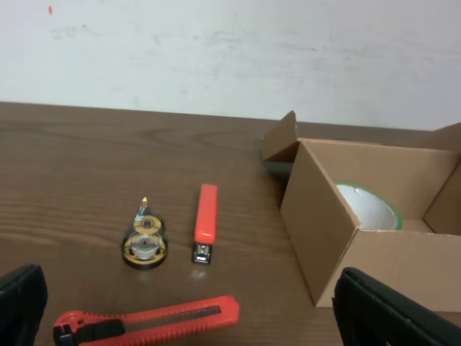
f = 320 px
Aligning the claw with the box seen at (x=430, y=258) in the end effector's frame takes 7.3in right and 3.6in down.
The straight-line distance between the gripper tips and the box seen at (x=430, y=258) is 9.3in.
